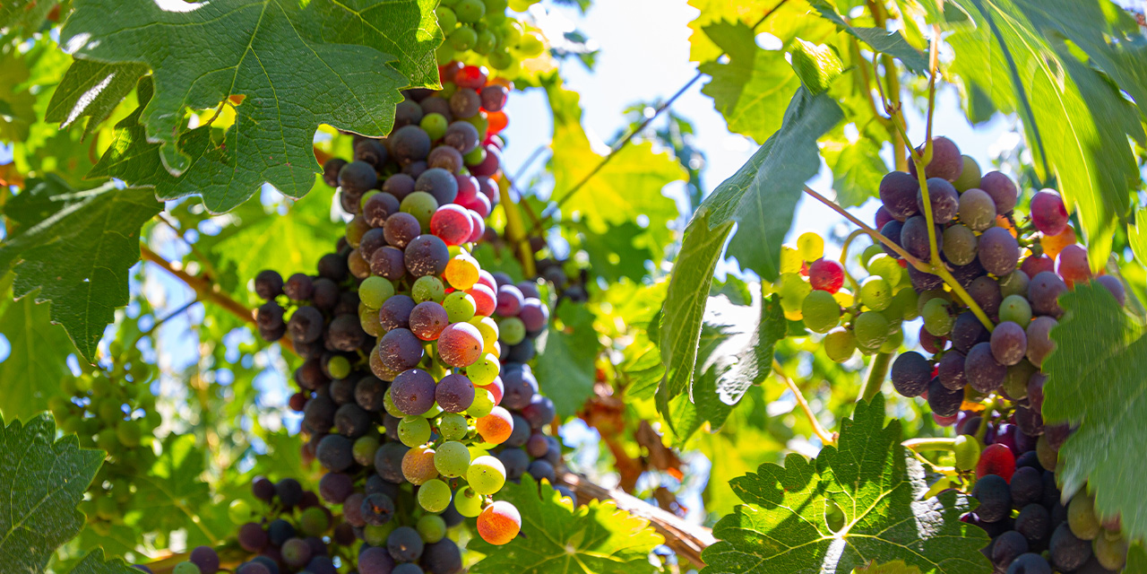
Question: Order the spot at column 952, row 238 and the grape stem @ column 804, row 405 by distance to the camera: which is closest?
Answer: the spot at column 952, row 238

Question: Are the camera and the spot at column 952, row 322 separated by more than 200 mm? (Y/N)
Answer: Y

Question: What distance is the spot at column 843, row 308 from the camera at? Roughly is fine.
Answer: 34 cm

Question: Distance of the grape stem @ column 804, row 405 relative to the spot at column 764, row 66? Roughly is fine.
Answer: 14 cm

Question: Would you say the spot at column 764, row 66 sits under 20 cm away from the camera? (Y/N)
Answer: N

